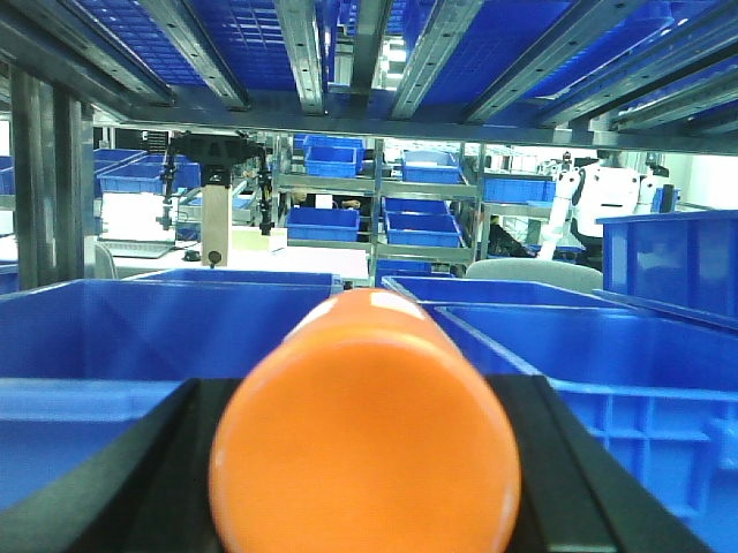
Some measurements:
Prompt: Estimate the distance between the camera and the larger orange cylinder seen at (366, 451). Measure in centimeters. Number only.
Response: 8.1

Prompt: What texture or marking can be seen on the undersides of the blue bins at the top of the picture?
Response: A grid-like pattern

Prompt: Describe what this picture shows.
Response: A rounded orange object is close to the camera in front of blue bins, with metal shelving holding more blue bins and robotic equipment in the background.

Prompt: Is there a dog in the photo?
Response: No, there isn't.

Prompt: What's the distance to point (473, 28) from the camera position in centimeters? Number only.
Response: 72.9

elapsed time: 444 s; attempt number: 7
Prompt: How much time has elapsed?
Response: The elapsed time is 444 s.

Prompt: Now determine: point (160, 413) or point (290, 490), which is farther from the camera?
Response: point (160, 413)

